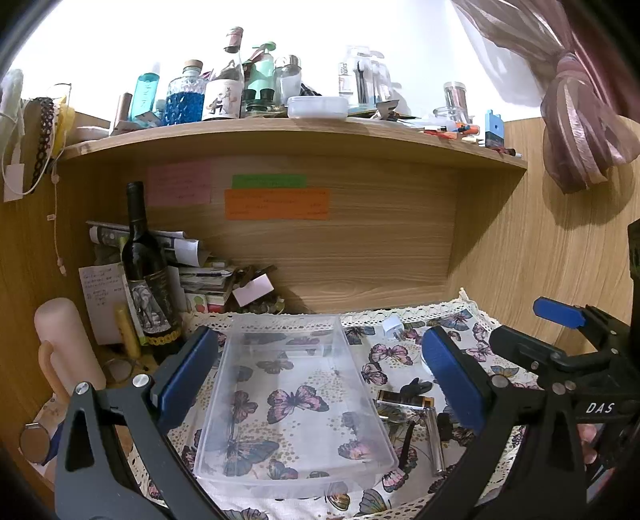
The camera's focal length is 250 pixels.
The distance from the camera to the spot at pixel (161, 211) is 43 cm.
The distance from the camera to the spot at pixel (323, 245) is 51 cm.
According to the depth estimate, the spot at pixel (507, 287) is 37 cm from the camera.
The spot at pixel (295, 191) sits 47 cm from the camera.
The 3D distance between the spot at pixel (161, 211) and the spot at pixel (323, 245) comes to 36 cm.
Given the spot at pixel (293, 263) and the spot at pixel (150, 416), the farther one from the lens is the spot at pixel (293, 263).
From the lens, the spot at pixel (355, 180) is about 48 cm away.
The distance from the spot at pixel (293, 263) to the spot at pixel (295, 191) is 15 cm.
